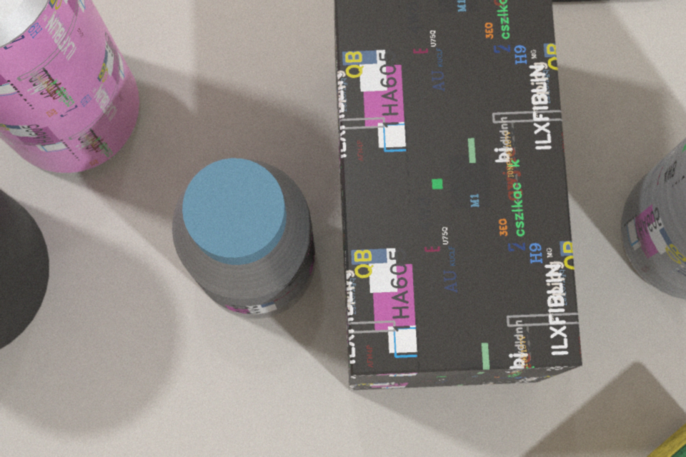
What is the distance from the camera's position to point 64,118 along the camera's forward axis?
0.368 metres

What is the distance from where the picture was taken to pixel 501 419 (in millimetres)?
411

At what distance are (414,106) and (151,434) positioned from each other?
0.514ft

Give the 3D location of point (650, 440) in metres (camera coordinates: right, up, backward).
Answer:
(0.111, -0.077, -0.409)

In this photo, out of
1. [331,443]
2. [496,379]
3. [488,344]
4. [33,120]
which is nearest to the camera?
[488,344]

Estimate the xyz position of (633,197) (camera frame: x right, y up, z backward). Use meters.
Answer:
(0.105, 0.011, -0.408)

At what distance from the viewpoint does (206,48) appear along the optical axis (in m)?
0.439

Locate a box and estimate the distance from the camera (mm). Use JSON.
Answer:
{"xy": [453, 194], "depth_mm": 344}

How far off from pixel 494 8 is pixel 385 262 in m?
0.088

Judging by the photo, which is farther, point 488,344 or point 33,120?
point 33,120

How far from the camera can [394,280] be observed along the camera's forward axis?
33.9cm

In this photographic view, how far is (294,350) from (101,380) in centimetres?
7.1

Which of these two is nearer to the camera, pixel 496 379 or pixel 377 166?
pixel 377 166

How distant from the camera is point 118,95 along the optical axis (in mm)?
395

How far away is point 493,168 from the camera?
1.135 feet

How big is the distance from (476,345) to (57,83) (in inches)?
5.84

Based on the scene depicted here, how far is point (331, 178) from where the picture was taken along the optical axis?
16.87 inches

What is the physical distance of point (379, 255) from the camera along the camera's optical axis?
13.41 inches
